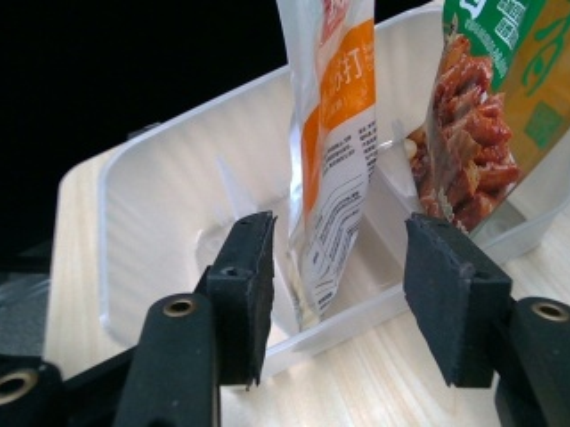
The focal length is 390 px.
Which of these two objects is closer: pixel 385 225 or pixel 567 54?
pixel 567 54

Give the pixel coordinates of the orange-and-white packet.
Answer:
[330,152]

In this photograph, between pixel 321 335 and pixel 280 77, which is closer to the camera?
pixel 321 335

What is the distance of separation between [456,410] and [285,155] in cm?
18.9

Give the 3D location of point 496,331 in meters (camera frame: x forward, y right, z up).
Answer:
(0.070, 0.039, -0.022)

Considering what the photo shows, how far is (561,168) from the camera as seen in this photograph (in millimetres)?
191

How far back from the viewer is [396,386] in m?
0.20

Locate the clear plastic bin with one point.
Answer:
(155, 194)

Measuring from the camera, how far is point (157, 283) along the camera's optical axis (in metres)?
0.23

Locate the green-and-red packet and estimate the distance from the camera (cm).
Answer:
[494,114], 15.8 cm

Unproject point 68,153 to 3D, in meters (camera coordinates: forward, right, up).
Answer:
(0.916, -0.500, 0.138)

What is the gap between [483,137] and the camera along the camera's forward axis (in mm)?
164

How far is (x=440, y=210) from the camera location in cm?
20.8

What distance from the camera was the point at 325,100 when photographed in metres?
0.16

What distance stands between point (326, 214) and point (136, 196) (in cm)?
12.7

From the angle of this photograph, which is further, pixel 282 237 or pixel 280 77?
pixel 282 237

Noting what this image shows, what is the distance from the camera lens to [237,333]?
0.239 feet

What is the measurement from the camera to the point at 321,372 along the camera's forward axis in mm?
220

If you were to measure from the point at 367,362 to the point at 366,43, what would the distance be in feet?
0.55

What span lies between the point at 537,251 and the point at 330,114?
0.498ft
